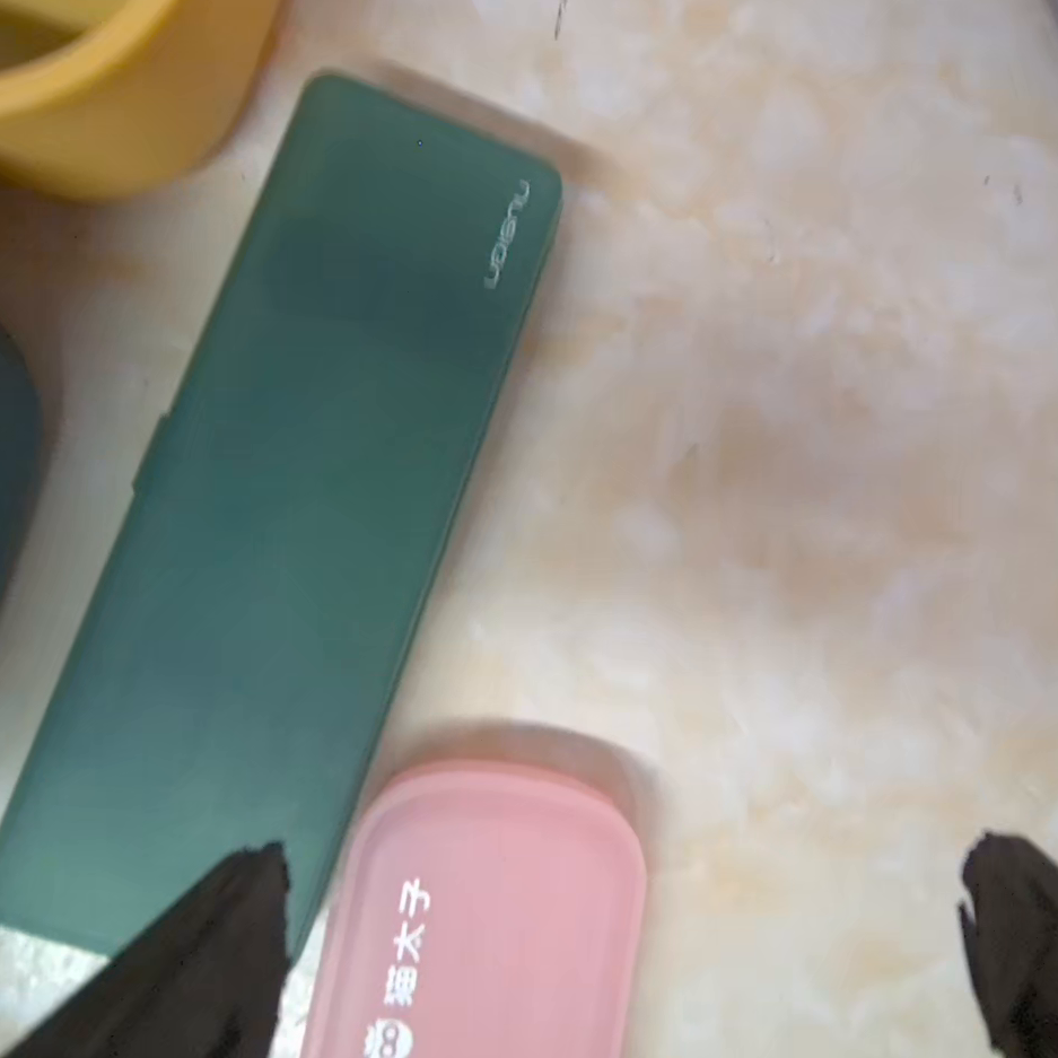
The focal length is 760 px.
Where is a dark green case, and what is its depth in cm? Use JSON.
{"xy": [209, 733], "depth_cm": 17.4}
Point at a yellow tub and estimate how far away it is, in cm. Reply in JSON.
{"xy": [59, 75], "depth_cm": 14.4}
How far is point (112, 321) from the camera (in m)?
0.200
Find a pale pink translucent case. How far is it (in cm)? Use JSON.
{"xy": [488, 902], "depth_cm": 19.5}
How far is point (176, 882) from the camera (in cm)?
16.9
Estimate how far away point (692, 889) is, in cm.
21.1
